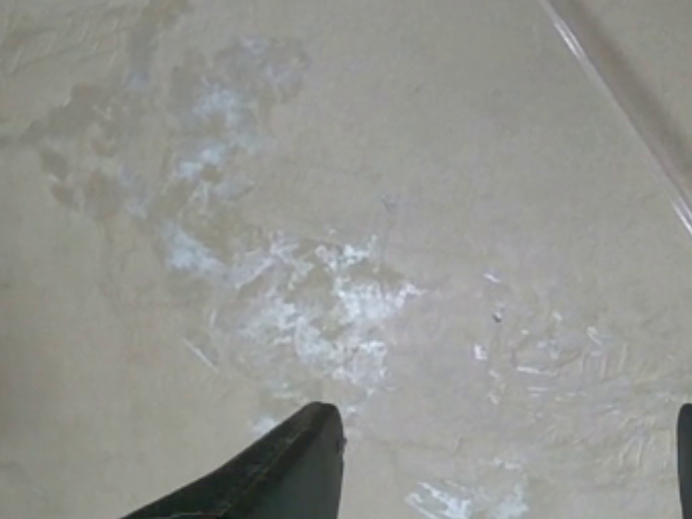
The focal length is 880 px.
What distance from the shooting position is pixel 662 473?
26.4cm

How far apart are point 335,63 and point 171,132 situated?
7.3 centimetres

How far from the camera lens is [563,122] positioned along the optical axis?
26.8 centimetres

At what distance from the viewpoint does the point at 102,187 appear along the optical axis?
0.363 meters

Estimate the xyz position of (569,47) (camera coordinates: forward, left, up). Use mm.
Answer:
(265, -68, 64)

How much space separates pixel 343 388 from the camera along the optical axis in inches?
12.61

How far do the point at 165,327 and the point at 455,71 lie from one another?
15.3cm

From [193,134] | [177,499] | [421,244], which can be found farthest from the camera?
[193,134]

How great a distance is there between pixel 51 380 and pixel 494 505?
0.649ft

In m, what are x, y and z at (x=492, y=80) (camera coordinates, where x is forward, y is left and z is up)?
(0.278, -0.046, 0.056)

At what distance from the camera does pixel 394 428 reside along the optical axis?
312 millimetres

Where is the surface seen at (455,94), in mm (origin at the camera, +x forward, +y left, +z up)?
(285, -36, 53)

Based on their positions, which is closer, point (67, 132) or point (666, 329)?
point (666, 329)

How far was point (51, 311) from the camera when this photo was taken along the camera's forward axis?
386mm

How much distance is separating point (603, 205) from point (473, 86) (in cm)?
5.6

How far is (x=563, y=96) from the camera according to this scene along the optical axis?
0.267 meters

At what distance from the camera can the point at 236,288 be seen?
13.30 inches

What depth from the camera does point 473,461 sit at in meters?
0.298

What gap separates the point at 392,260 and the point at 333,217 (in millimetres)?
26

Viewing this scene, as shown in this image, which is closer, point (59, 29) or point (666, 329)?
point (666, 329)

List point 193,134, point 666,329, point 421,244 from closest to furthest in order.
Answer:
point 666,329 < point 421,244 < point 193,134

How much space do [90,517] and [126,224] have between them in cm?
12.9

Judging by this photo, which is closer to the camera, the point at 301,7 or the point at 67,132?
the point at 301,7
